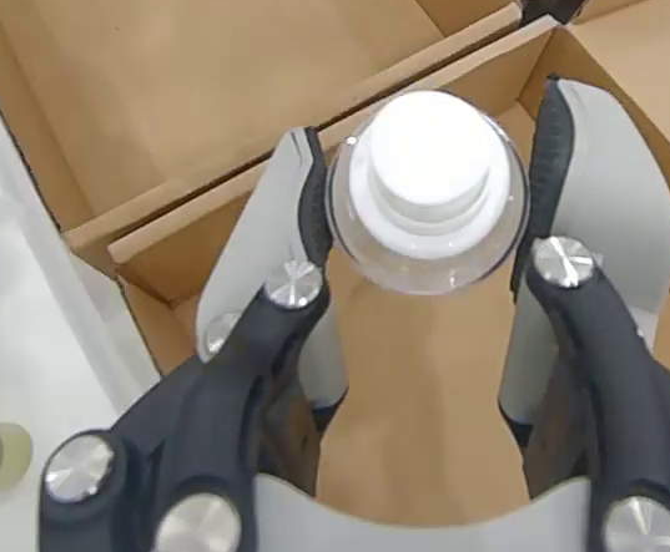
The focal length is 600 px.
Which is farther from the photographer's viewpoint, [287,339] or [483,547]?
[287,339]

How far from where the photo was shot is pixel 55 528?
77 millimetres

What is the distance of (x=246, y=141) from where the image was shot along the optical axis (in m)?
0.302

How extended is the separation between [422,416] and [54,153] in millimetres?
196

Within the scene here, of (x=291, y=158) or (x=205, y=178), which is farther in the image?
(x=205, y=178)

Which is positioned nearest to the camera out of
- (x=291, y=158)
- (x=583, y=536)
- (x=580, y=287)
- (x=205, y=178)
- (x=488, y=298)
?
(x=583, y=536)

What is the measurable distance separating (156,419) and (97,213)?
22.6cm

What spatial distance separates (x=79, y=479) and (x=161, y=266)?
17.1 cm

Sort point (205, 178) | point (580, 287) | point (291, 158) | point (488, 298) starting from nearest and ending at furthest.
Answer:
point (580, 287) → point (291, 158) → point (205, 178) → point (488, 298)

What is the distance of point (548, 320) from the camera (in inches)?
3.42

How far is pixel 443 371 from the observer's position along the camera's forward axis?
0.280 metres

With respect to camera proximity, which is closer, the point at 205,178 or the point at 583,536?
the point at 583,536

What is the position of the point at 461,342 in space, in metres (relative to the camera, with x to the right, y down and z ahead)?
(0.056, 0.030, 0.282)

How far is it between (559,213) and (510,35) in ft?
0.576

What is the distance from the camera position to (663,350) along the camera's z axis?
0.279 meters

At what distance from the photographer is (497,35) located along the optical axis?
0.812ft

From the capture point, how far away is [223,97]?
30.7 centimetres

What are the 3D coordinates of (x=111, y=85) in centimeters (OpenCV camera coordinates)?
(-11.4, -9.6, 30.8)

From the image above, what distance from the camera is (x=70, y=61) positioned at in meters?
0.310

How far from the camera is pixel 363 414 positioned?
27.7 centimetres

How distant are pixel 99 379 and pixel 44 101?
13.5 cm

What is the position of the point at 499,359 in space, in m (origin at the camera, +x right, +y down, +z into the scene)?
(0.073, 0.038, 0.280)

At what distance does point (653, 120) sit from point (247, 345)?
220 mm
